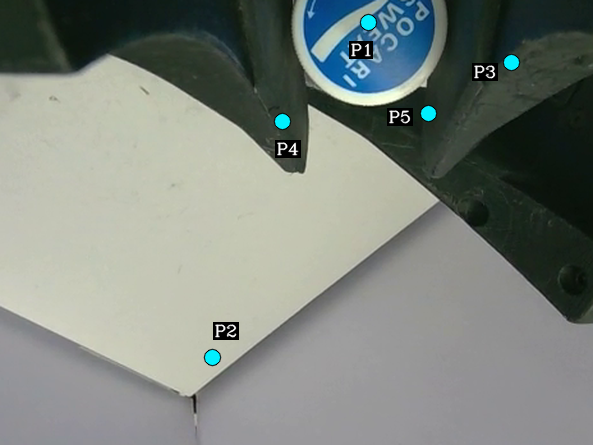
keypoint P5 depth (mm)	127
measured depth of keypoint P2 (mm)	892
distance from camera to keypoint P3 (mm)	71
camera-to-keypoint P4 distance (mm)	104
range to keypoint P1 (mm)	104
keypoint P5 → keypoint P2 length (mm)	817
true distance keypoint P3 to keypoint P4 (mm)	45
